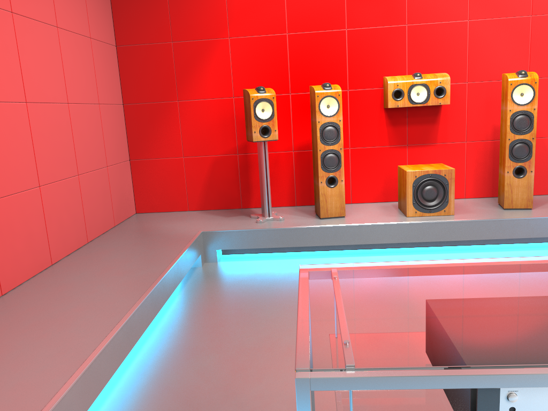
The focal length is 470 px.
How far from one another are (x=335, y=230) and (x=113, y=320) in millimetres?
1878

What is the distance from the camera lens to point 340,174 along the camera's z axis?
370cm

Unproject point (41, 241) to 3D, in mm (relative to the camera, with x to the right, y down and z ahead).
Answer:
(-1408, 215, 2873)

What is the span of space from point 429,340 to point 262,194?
3020mm

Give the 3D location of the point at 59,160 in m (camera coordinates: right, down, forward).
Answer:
(-1.41, -0.29, 3.13)

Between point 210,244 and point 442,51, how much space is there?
2.50 m

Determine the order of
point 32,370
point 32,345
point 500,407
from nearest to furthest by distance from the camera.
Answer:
point 500,407, point 32,370, point 32,345

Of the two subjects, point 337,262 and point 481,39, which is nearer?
point 337,262

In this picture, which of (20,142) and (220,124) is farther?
(220,124)

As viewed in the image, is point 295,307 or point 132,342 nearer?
point 132,342

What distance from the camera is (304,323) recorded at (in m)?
0.97

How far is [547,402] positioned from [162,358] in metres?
1.78

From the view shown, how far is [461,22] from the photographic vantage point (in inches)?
154

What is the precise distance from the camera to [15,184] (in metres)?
2.64

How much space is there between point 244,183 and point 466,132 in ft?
6.54

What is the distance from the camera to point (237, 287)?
310 centimetres

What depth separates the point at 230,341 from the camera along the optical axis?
2379mm

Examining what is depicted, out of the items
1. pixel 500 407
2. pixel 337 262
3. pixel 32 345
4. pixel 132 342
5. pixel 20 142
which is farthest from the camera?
pixel 337 262

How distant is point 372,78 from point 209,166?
1.62 m

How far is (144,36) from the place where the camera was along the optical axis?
412cm

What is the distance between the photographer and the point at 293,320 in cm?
257

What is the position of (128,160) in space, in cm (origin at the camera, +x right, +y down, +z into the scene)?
(-132, -41, 432)

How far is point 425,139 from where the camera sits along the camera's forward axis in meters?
4.13
